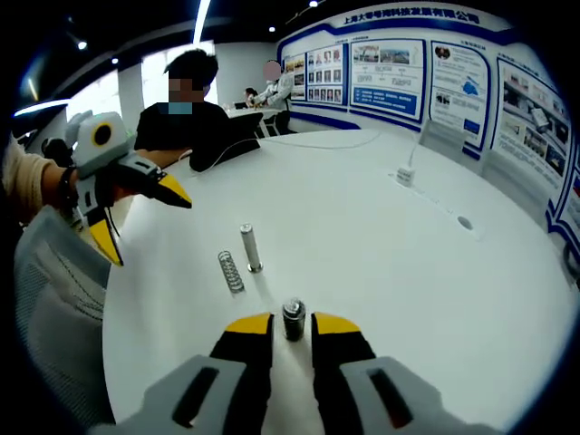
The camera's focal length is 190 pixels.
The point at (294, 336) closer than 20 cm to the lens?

yes

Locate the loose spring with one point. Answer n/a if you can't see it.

(231, 270)

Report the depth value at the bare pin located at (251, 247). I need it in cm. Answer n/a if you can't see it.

approx. 17.9 cm

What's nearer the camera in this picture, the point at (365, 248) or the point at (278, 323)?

the point at (278, 323)

